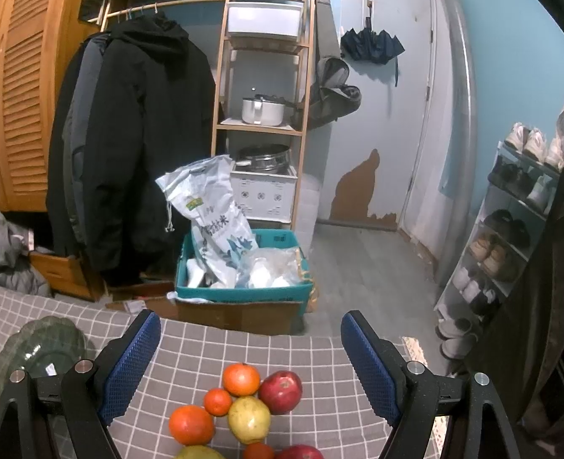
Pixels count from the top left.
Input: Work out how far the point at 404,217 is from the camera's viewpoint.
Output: 184.9 centimetres
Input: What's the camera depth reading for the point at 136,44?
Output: 50.6 centimetres
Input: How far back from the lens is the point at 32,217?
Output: 77.4 centimetres
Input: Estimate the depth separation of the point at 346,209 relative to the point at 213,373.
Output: 143.5 centimetres
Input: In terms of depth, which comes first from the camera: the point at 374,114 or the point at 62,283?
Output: the point at 62,283
